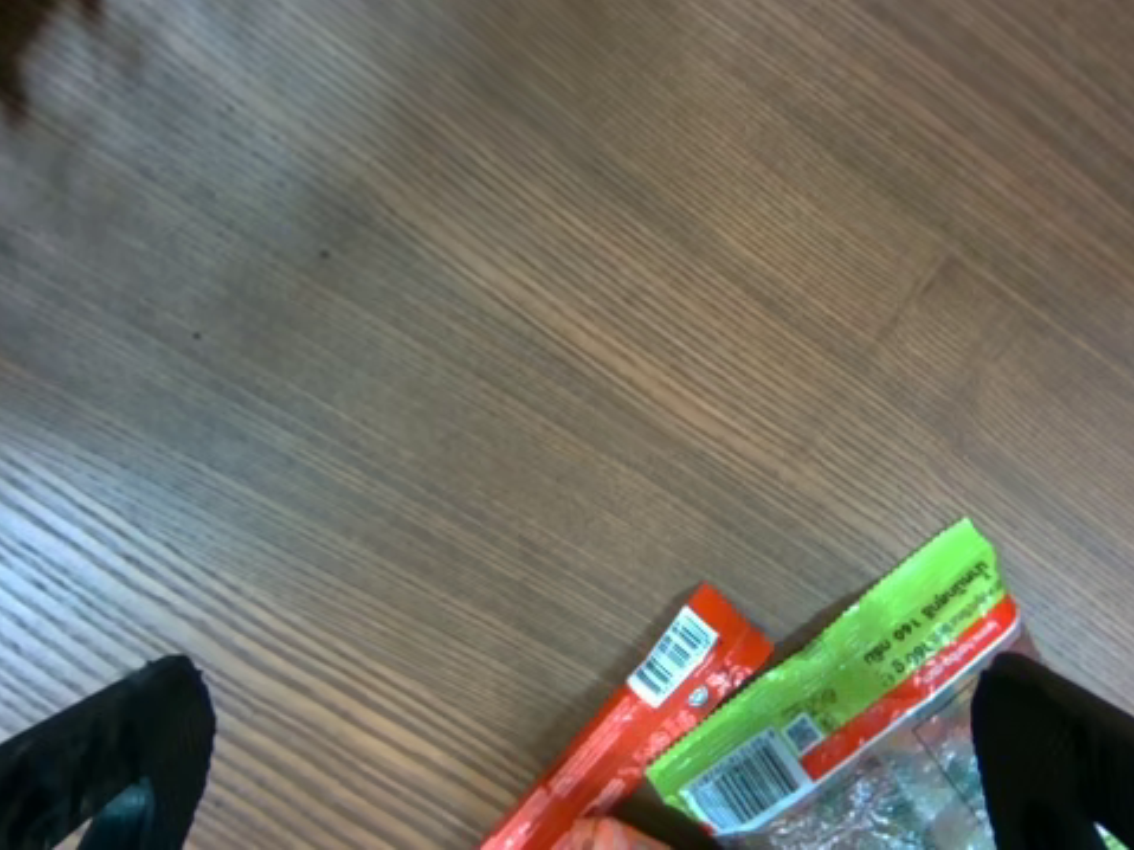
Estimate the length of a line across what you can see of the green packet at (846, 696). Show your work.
Actual size ~ 4.1 cm
Edge pixels: (807, 647), (879, 738)
Size in the image = sqrt((879 - 807)**2 + (738 - 647)**2) = 116 px
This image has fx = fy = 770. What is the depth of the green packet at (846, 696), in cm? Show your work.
Distance = focal length * actual size / size in the image = 770 * 4.1 / 116 = 27.2 cm
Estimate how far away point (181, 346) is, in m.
0.23
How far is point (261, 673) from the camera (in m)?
0.25
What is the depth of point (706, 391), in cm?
25.4
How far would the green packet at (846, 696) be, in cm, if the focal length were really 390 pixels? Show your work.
Distance = focal length * actual size / size in the image = 390 * 4.1 / 116 = 13.8 cm
